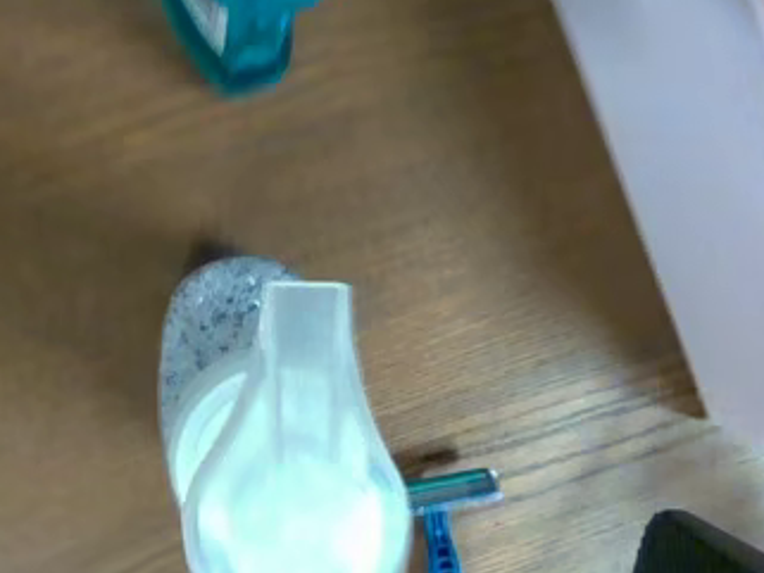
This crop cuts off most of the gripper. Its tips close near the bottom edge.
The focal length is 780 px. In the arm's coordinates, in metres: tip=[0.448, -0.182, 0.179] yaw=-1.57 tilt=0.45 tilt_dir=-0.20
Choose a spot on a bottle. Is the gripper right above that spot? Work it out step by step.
Bottle: pixel (284, 471)
Going straight down, the gripper lands at: (259, 505)
Gap right in the image ~ 0.004 m
Gap up in the image ~ 0.005 m
Image right, in the arm's axes = (cos(yaw), sin(yaw)) = (cos(-1.57), sin(-1.57)) = (0.001, -1.000)
Image up, in the arm's axes = (-sin(yaw), cos(yaw)) = (1.000, 0.001)
Move = gap right * image right + gap up * image up = 0.004 * (0.001, -1.000) + 0.005 * (1.000, 0.001) = (0.005, -0.004) m
New position = tip + move = (0.448, -0.182) + (0.005, -0.004) = (0.453, -0.186) m
Distance to move = sqrt(0.005**2 + (-0.004)**2) = 0.006 m
Lined up (within 0.02 m)? 0.006 < 0.02, so yes
